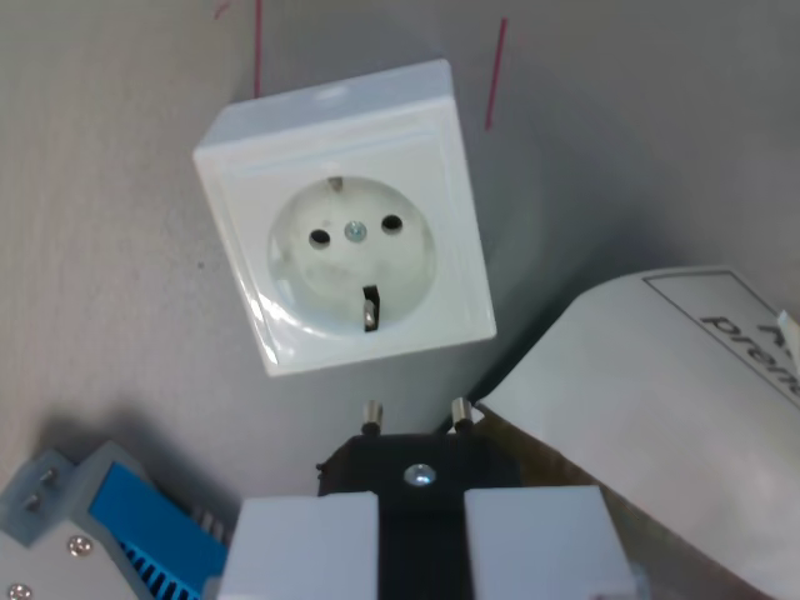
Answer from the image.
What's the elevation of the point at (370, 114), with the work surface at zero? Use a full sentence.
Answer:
The point at (370, 114) is 5 centimetres above the work surface.
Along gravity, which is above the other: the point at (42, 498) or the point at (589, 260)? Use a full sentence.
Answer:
The one that's higher is the point at (42, 498).
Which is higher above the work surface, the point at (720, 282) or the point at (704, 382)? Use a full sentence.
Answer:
Of the point at (720, 282) and the point at (704, 382), the point at (720, 282) is higher.
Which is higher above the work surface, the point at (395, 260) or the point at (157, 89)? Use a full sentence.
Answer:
The one that's higher is the point at (395, 260).
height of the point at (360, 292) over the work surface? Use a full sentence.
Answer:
Relative to the work surface, the height of the point at (360, 292) is 4 centimetres.
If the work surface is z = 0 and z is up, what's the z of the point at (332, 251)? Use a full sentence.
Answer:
Relative to the work surface, the height of the point at (332, 251) is 3 centimetres.
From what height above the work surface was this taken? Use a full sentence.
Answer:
The lens's height over the work surface is 22 centimetres.
